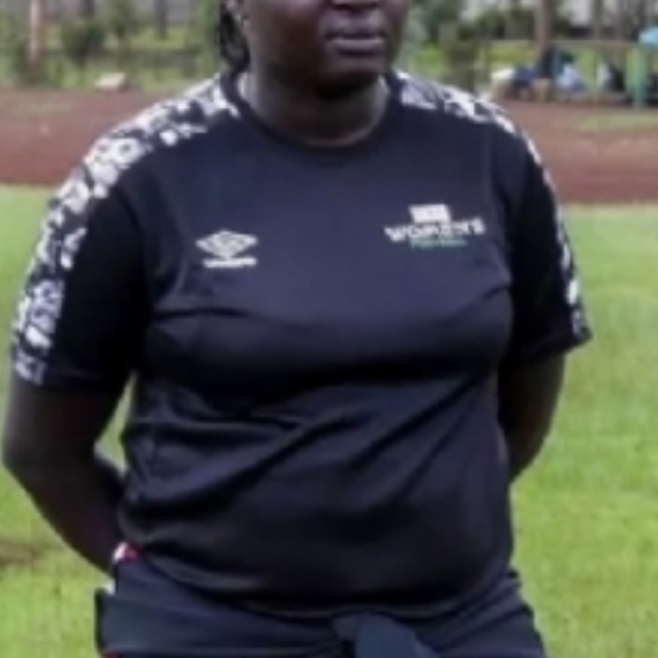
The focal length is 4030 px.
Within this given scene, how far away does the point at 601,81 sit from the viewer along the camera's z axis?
52.0 meters

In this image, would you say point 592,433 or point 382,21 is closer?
point 382,21

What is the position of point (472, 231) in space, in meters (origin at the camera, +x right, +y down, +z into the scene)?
(0.17, -0.12, 4.77)

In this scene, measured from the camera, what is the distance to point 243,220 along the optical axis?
4695 mm

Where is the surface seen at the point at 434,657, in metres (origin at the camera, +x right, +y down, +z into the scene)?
(0.12, 0.38, 4.68)

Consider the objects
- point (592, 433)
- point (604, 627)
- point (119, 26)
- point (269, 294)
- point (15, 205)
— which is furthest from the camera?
point (119, 26)

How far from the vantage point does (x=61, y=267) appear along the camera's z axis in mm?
4825

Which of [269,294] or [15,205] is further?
[15,205]

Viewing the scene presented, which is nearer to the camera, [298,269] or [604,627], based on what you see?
[298,269]

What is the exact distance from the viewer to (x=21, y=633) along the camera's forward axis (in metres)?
10.9

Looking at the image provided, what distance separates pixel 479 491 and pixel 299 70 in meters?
0.54

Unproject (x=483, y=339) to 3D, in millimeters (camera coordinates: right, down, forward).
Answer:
(182, 12, 4738)

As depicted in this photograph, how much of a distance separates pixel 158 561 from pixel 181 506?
0.10 metres

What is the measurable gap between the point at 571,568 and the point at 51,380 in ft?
24.4

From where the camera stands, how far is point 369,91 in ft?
15.6

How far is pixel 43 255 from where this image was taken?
4856 millimetres

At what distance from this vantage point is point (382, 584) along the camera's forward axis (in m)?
4.66

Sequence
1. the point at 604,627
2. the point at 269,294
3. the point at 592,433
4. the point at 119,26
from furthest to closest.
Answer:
the point at 119,26 → the point at 592,433 → the point at 604,627 → the point at 269,294

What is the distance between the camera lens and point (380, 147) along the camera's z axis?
478 cm

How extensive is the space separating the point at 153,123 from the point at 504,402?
69 centimetres

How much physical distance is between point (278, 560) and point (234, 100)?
1.87 feet

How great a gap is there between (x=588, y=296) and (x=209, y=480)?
1663 centimetres

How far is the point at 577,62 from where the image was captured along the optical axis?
5738 cm
